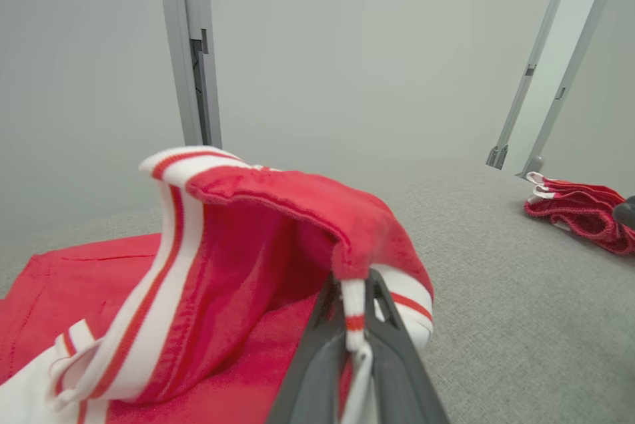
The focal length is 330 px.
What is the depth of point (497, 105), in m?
1.04
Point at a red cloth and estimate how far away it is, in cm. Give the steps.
Location: (567, 202)
Edges: (591, 240), (614, 190)
Size in pixels = sqrt((614 - 591)^2 + (240 - 190)^2) = 55 px
Real size: about 5.7 cm
Depth = focal length * real size / size in pixels = 330 * 5.7 / 55 = 34.2 cm
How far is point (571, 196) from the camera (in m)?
0.36
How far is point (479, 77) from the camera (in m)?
0.91
